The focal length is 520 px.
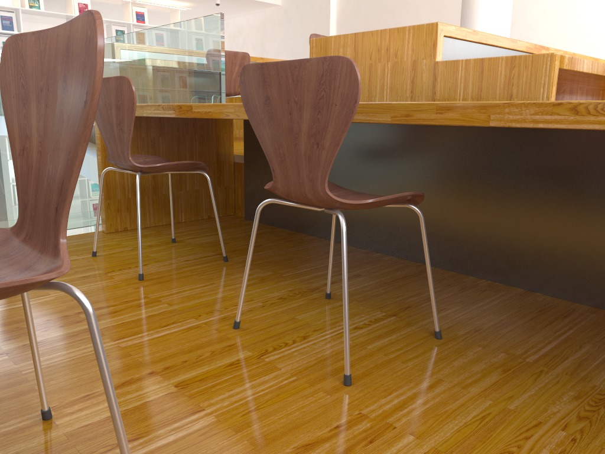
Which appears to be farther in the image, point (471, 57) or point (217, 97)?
point (217, 97)

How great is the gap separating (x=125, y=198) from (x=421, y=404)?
1920 millimetres

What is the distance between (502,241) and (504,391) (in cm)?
80

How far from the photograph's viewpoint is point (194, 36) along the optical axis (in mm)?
3096

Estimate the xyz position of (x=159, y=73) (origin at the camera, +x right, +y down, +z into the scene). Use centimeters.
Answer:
(-73, -78, 267)

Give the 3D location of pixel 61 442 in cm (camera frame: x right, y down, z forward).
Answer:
(-43, 38, 93)

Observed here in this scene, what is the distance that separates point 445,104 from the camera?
1.11 metres

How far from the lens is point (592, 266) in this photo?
1.62m

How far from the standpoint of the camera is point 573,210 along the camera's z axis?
1.64 metres

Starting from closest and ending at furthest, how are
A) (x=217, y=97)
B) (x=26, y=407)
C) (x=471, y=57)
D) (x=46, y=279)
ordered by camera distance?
(x=46, y=279) < (x=26, y=407) < (x=471, y=57) < (x=217, y=97)

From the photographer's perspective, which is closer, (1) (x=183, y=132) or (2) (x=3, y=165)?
(2) (x=3, y=165)

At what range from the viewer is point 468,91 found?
2.08 m

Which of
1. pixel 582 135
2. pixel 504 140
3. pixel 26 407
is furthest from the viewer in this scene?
pixel 504 140

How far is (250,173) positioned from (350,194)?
1487mm

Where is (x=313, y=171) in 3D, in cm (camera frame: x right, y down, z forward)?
(2, -13, 118)

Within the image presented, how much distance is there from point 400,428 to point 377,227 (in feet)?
4.26

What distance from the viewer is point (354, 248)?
7.56 ft

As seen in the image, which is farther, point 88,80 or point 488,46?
point 488,46

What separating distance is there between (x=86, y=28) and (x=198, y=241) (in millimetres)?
1830

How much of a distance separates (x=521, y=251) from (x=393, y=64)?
104 centimetres

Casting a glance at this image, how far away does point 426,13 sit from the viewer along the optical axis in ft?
22.7

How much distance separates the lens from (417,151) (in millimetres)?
2026

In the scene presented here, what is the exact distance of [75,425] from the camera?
0.99m
